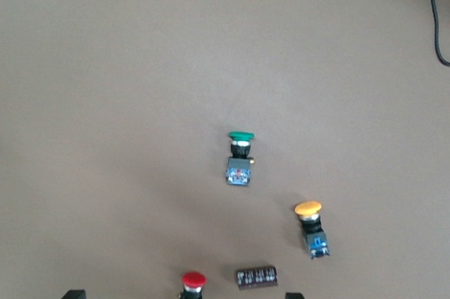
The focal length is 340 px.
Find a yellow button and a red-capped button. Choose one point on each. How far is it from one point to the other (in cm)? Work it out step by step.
Yellow button: at (308, 207), depth ≈ 49.1 cm
Red-capped button: at (192, 279), depth ≈ 53.0 cm
Gap across the image ≈ 20.6 cm
Depth gap = 53.0 - 49.1 = 3.9 cm
Total distance = √(gap across the image² + depth gap²) = √(20.6² + 3.9²) = 21.0 cm
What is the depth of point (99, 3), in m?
0.509
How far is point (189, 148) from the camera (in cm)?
52.7
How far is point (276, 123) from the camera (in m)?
0.513
